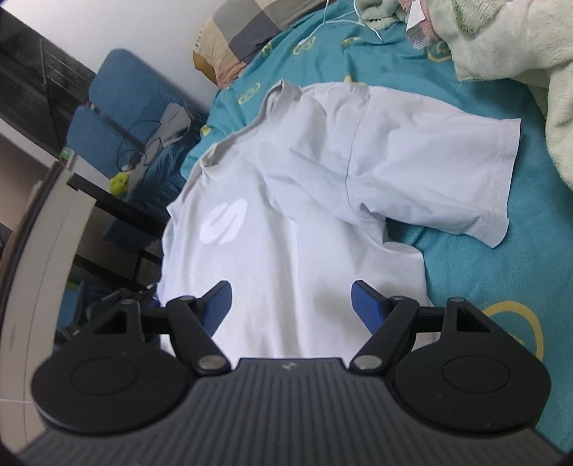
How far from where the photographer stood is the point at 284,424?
0.122 ft

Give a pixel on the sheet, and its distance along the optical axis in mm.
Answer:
[500,258], 147 mm

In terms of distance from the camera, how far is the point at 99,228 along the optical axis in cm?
123.0

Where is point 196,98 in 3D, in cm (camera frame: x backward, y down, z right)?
(-115.2, -61.9, -47.1)

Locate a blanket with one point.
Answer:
(509, 46)

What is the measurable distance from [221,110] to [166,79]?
691 millimetres

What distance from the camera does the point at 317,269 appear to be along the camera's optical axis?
8.76 inches

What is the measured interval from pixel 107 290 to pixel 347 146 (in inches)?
70.40

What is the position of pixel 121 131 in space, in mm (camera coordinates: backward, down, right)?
(-1137, -486, -896)

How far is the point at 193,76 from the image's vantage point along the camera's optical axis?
1.05m

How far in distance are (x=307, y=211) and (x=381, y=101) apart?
0.16 m

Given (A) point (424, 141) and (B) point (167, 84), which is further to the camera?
(B) point (167, 84)

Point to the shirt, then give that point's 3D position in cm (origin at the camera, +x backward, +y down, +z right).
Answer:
[287, 200], at (-26.5, -2.3, -0.5)

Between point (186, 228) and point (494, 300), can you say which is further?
point (186, 228)

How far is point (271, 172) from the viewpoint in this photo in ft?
0.93

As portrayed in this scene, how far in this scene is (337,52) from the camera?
0.42 metres

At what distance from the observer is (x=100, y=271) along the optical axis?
1.21m

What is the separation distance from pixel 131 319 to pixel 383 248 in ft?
0.58

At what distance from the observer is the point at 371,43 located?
38.4 centimetres

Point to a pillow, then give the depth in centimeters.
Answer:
(236, 33), 69.7 centimeters
